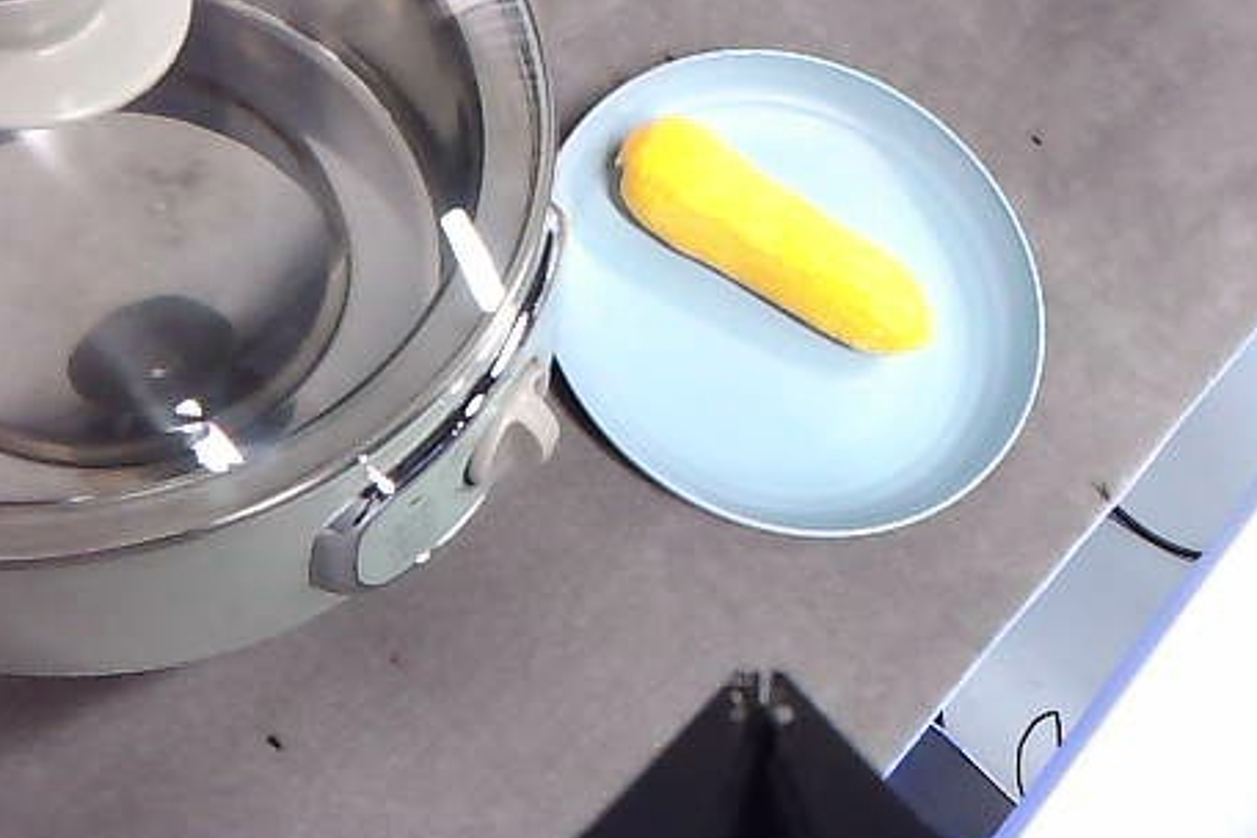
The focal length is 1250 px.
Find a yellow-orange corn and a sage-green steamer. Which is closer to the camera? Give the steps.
Yellow-orange corn: at (767, 238), depth ~ 45.6 cm
Sage-green steamer: at (164, 610), depth ~ 30.9 cm
Depths: 30.9 < 45.6
Answer: sage-green steamer
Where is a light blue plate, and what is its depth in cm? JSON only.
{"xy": [933, 420], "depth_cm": 48.1}
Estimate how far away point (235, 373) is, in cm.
37.6
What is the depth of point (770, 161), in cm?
49.9
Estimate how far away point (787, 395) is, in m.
0.471
